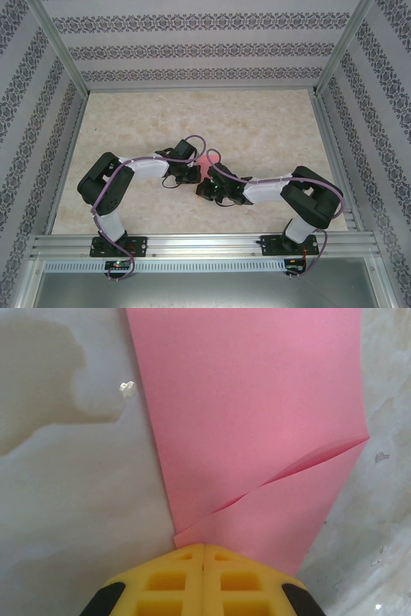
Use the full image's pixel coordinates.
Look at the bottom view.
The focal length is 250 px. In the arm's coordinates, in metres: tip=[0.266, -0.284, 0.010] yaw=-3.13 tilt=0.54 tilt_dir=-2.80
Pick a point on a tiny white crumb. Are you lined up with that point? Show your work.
Tiny white crumb: pixel (127, 387)
Going straight down, the gripper lands at: (203, 556)
Offset right in the image ≈ -0.023 m
Offset up in the image ≈ 0.059 m
Image right, in the arm's axes = (cos(yaw), sin(yaw)) = (cos(-3.13), sin(-3.13)) = (-1.000, -0.012)
Image up, in the arm's axes = (-sin(yaw), cos(yaw)) = (0.012, -1.000)
Move = offset right · image right + offset up · image up = -0.023 · (-1.000, -0.012) + 0.059 · (0.012, -1.000) = (0.024, -0.059) m
New position = tip + move = (0.266, -0.284) + (0.024, -0.059) = (0.290, -0.343) m
Length of the move = √(0.024² + (-0.059)²) = 0.064 m
Lined up (within 0.02 m)? 0.064 ≥ 0.02, so no
